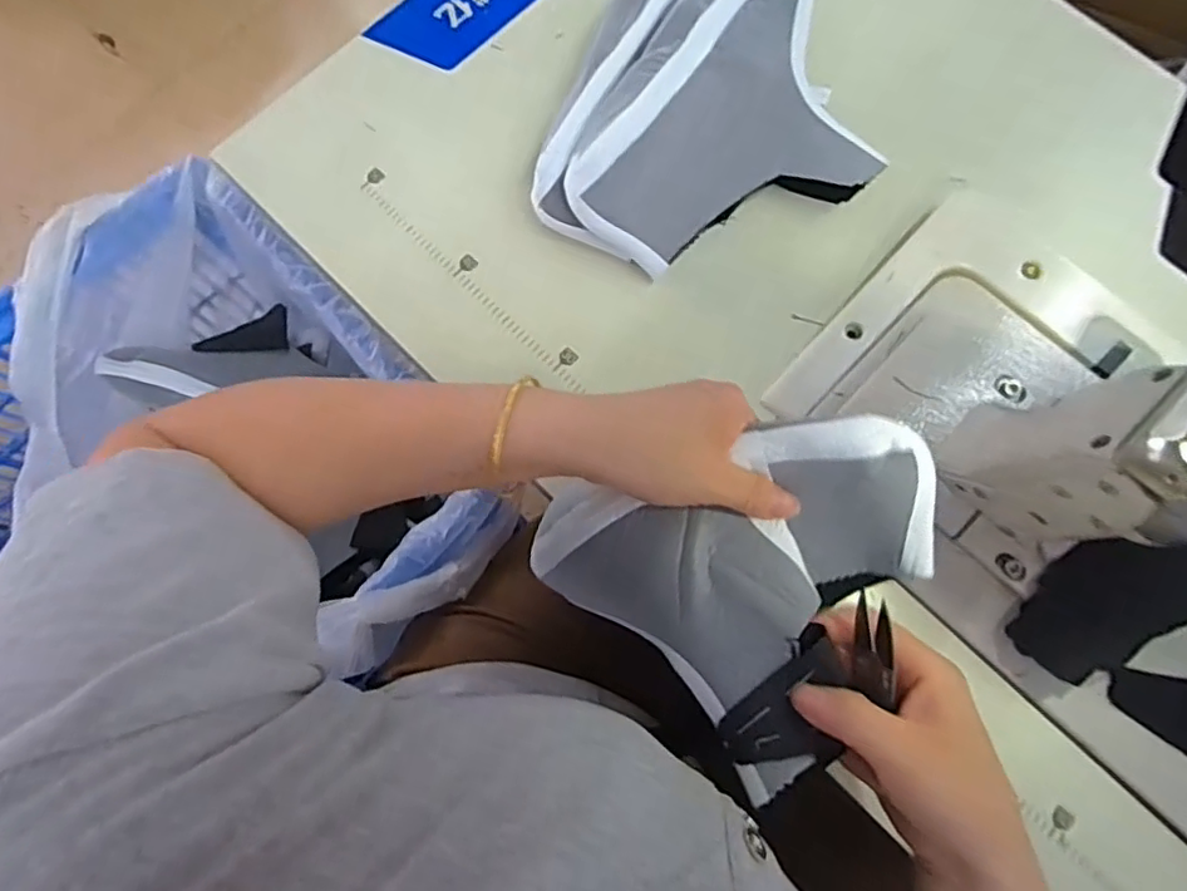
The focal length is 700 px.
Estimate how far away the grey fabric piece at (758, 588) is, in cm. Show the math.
Opposite edges: (613, 621), (902, 424)
Real span ≈ 18.2 cm
Span in the image = √((902 − 613)² + (621 − 424)²) = 350 px
Depth = focal length × real span / span in the image = 700 × 18.2 / 350 = 36.4 cm
